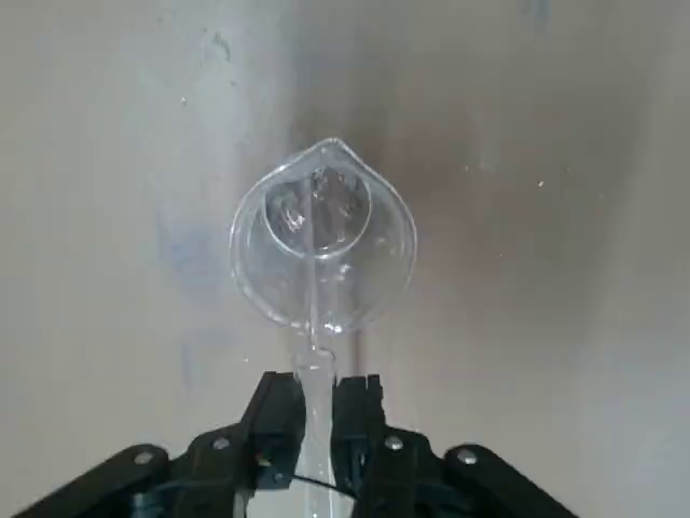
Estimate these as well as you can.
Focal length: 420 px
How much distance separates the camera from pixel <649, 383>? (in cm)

It's roughly 34 centimetres from the lens.

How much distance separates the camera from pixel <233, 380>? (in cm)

It's roughly 30 centimetres from the lens.

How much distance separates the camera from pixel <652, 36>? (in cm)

It's roughly 25 centimetres from the lens.

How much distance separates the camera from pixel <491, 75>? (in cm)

It's roughly 25 centimetres from the lens.

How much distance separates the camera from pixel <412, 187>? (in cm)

It's roughly 27 centimetres from the lens.

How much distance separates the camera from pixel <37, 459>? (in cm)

It's roughly 31 centimetres from the lens.

